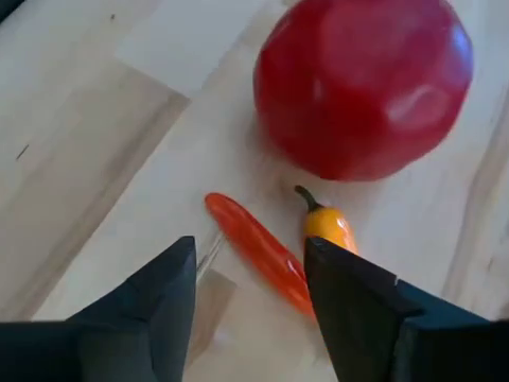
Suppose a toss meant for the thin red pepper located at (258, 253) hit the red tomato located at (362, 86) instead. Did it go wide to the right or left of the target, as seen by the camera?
right
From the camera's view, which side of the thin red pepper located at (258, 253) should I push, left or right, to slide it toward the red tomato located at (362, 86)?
left
